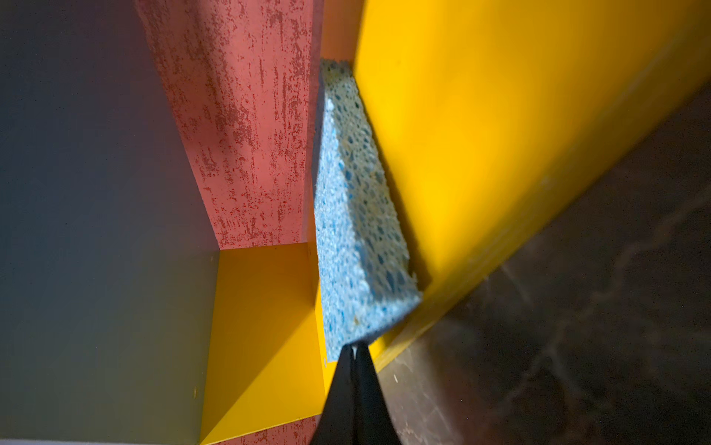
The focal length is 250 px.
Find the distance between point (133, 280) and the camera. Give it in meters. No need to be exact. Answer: Approximately 0.14 m
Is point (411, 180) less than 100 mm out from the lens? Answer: Yes
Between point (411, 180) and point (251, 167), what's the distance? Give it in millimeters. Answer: Approximately 453 mm
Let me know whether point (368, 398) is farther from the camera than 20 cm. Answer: No
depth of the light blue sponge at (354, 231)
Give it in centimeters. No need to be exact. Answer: Approximately 7 cm
